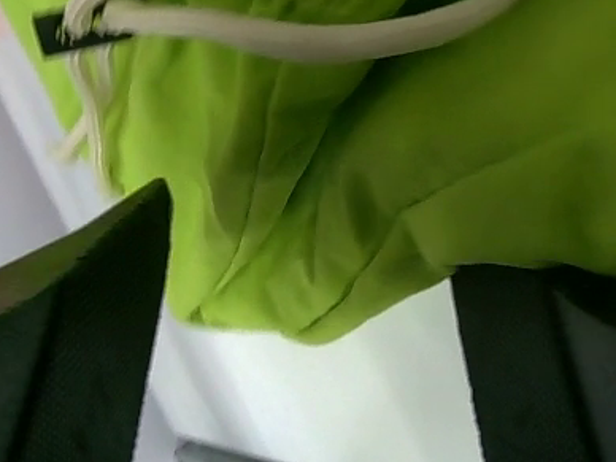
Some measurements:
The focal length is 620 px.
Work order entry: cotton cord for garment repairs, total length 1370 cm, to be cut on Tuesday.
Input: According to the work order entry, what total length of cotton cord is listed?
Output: 1370 cm
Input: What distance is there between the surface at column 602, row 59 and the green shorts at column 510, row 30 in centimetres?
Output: 2
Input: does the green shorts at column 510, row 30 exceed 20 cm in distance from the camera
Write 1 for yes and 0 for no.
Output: 0
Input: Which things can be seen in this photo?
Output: Green fabric, pale cord, dark gripper fingers, white surface
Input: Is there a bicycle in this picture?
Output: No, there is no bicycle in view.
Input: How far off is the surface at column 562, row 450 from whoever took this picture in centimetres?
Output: 10
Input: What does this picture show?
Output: A close-up of bright green fabric with a pale cord, above a white surface, with dark gripper fingers at the lower edges.
